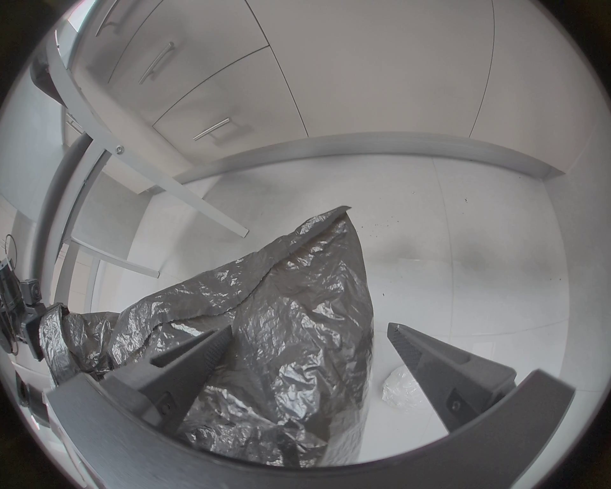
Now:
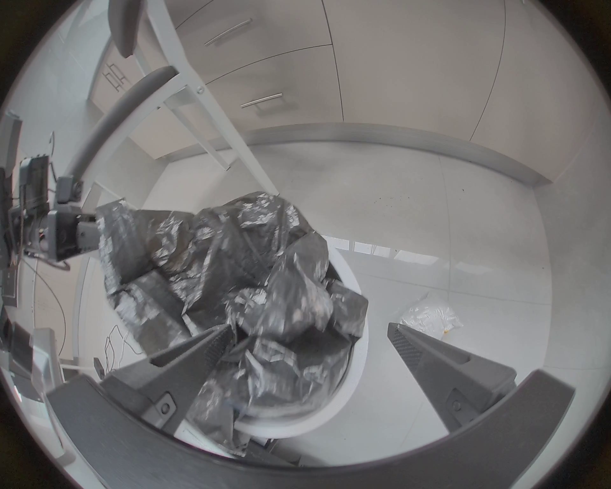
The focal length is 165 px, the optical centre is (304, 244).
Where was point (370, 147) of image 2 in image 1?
[348, 160]
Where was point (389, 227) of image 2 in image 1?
[376, 265]
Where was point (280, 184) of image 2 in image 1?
[250, 219]
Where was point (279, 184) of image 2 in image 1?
[248, 219]
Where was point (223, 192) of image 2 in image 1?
[197, 231]
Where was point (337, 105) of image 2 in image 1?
[297, 119]
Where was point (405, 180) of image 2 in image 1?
[393, 199]
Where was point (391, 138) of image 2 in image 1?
[372, 146]
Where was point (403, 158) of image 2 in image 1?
[388, 168]
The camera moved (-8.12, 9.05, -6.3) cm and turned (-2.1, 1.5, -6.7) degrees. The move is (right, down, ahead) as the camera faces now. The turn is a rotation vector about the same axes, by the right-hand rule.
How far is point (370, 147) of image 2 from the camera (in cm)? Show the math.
Same point in image 1: (348, 160)
Lens distortion: too large to triangulate
Depth ≈ 49.4 cm
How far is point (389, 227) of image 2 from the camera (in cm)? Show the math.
Same point in image 1: (376, 265)
Lens distortion: too large to triangulate
Depth ≈ 38.6 cm
